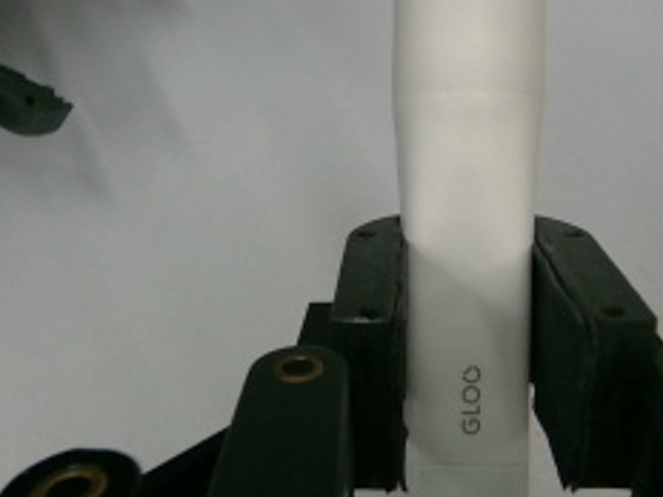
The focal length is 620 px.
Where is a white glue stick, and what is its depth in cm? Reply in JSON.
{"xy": [470, 172], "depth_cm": 8.8}
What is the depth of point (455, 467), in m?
0.088
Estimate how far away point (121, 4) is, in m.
0.270
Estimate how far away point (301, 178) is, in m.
0.221
